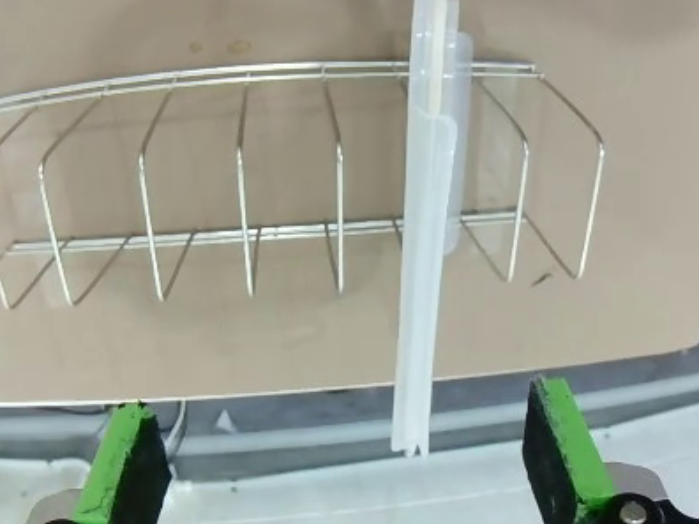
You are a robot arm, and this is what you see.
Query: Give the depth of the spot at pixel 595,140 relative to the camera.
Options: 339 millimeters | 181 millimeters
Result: 339 millimeters
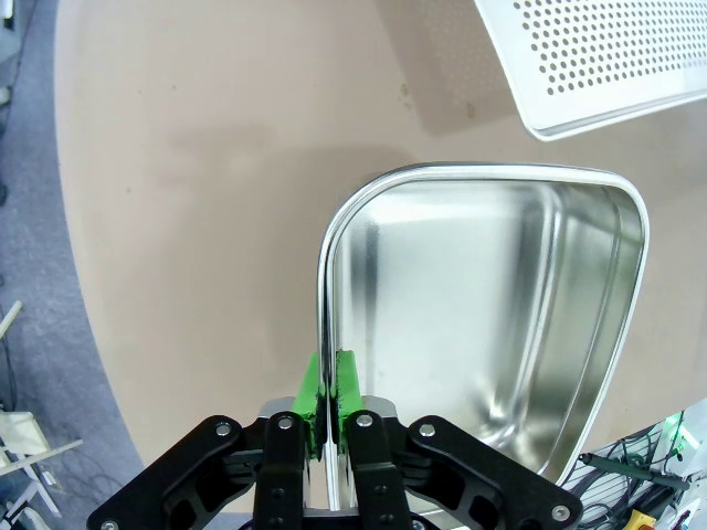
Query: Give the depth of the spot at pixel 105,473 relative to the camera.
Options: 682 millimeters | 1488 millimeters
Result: 1488 millimeters
